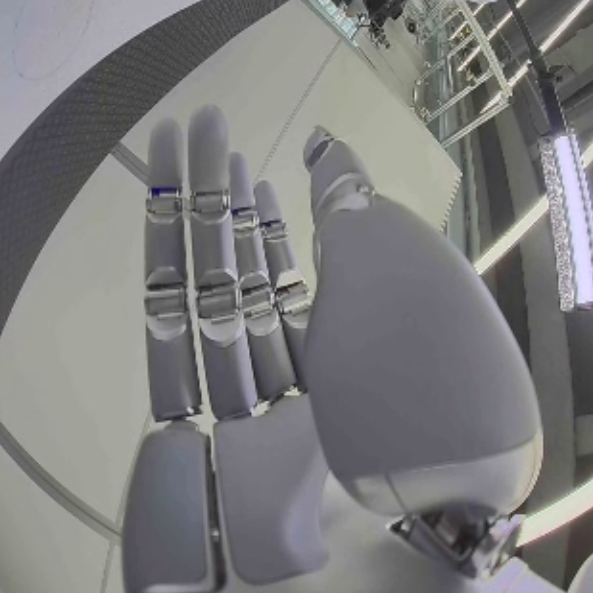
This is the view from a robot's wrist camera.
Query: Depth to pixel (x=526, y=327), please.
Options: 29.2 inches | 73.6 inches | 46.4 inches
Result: 73.6 inches
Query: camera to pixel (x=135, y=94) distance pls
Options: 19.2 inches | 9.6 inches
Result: 9.6 inches
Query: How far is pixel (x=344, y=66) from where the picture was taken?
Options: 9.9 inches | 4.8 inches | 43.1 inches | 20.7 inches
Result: 43.1 inches
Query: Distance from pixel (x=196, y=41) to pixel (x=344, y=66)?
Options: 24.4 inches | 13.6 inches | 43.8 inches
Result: 43.8 inches
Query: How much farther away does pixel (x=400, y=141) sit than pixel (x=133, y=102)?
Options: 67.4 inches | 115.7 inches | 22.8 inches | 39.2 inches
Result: 39.2 inches
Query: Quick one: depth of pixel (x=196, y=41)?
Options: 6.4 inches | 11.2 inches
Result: 11.2 inches
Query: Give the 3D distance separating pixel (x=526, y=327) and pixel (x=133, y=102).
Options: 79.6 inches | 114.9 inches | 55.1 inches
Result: 114.9 inches
